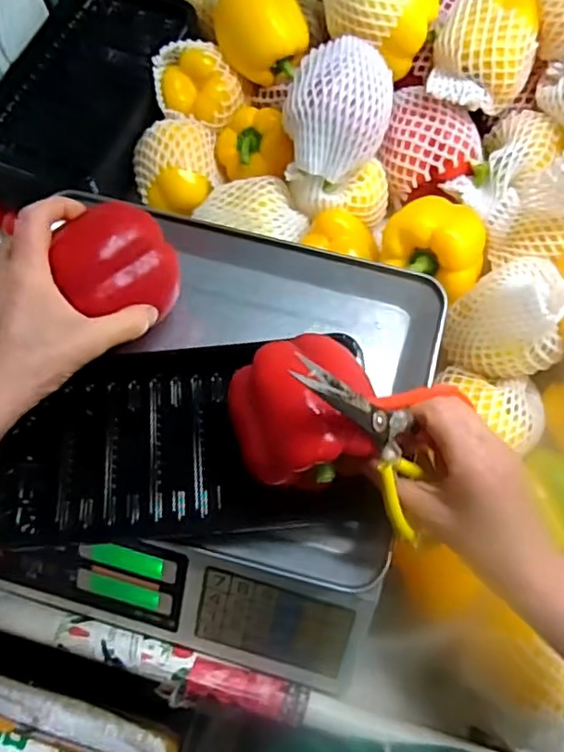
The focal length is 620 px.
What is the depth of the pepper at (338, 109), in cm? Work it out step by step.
Edges: (339, 37), (339, 182)
True size ≈ 12.5 cm
Size in pixels = 182 − 37 = 145 px
Distance from the camera = focal length × true size ÷ size in pixels = 620 × 12.5 ÷ 145 = 53.4 cm
